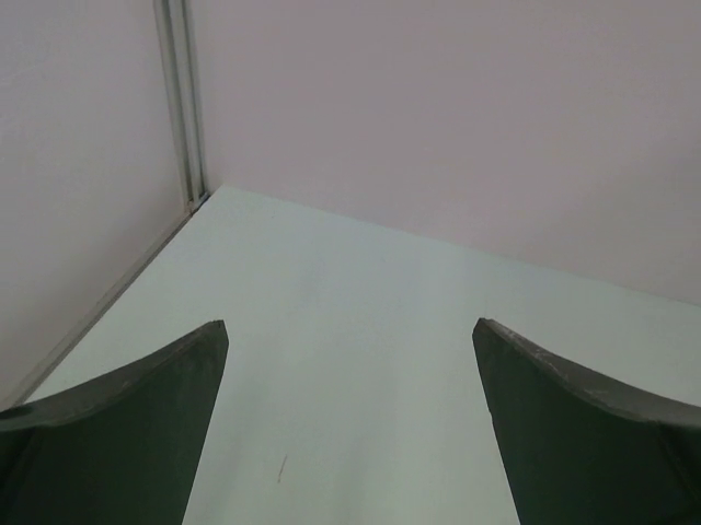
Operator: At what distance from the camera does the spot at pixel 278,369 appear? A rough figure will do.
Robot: Approx. 446mm
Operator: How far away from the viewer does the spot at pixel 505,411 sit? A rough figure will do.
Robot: Approx. 117mm
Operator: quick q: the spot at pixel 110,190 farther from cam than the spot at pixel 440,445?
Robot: Yes
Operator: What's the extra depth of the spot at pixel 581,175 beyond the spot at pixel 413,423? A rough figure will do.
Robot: Approx. 108mm
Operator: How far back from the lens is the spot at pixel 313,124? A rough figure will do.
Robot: Approx. 571mm
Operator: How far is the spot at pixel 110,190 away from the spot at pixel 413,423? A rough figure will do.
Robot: Approx. 425mm
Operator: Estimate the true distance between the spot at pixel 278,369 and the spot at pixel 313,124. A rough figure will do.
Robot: Approx. 324mm
